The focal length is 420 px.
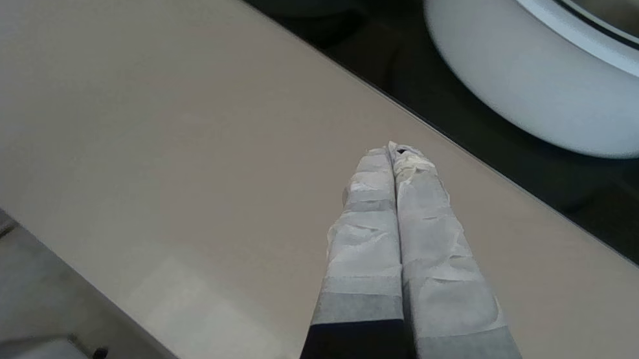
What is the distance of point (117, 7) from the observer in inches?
15.29

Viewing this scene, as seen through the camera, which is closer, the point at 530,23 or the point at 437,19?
the point at 530,23

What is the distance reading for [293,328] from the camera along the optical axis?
27.1 cm

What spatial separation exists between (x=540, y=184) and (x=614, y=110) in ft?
0.271

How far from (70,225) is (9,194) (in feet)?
0.148

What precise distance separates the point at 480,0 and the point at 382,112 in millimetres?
123

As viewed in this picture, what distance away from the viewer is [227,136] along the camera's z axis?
33.8 cm

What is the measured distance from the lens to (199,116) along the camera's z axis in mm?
344

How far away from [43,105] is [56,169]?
59 millimetres

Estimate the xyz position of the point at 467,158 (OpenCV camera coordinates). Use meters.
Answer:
(0.131, -0.018, 0.357)

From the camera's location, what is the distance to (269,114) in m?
0.354

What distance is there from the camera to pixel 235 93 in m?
0.361

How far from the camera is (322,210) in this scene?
1.033ft

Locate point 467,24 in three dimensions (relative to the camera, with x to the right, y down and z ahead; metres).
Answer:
(0.131, -0.137, 0.358)

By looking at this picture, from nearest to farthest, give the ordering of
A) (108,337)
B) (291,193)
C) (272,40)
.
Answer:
(108,337), (291,193), (272,40)

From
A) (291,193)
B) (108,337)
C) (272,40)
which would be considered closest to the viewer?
(108,337)

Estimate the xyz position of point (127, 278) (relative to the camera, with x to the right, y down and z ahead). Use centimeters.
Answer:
(-12.0, 6.2, 27.5)

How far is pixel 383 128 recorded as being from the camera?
1.188 feet

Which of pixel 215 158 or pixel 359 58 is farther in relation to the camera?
pixel 359 58

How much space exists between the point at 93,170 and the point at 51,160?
28 millimetres

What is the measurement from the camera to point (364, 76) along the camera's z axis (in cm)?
39.0

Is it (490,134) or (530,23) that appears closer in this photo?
(530,23)

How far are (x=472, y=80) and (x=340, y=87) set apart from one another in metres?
0.124
